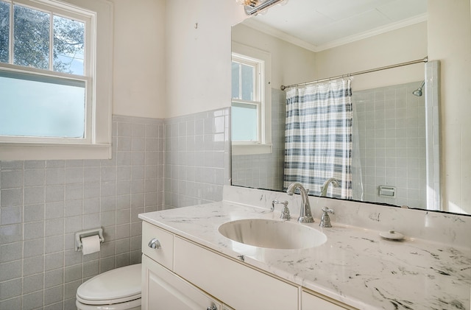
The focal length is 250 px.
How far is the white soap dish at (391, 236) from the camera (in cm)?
88.8
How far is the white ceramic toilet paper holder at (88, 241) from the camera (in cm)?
176.6
